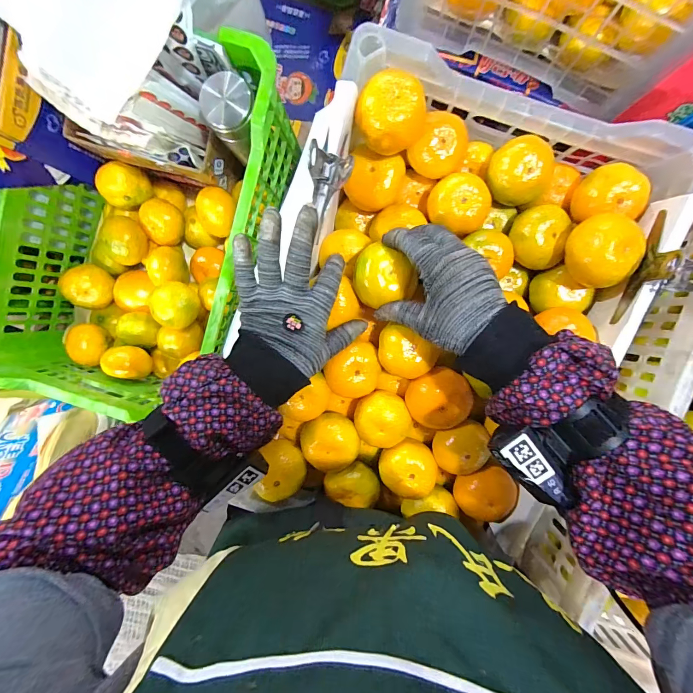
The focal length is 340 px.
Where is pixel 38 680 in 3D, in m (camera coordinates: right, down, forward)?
(-0.150, 0.162, 0.166)

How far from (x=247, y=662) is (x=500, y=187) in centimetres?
43.6

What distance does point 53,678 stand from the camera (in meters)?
0.169

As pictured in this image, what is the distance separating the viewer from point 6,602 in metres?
0.204

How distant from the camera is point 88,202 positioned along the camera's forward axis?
54.7 centimetres

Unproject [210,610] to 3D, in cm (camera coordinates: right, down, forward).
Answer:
(-7.8, 15.2, 19.7)

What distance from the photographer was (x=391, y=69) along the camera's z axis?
1.054 feet

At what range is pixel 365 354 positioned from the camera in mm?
377

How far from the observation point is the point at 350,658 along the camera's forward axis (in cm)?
15.3

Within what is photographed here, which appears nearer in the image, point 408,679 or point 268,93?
point 408,679

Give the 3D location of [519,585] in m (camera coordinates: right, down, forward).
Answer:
(0.117, 0.161, 0.231)

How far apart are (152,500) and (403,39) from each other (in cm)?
44.5

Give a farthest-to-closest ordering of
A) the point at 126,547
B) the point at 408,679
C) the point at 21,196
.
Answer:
1. the point at 21,196
2. the point at 126,547
3. the point at 408,679

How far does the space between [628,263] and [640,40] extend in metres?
0.287

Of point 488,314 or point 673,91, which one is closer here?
point 488,314

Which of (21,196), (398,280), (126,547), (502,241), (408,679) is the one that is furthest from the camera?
(21,196)

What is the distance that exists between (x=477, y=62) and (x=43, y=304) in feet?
2.478

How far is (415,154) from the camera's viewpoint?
1.213 ft

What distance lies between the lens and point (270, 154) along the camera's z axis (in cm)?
45.2

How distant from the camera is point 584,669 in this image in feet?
0.597

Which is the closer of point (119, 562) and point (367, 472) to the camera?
point (119, 562)

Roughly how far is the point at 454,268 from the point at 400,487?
253mm

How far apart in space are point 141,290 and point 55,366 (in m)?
0.168
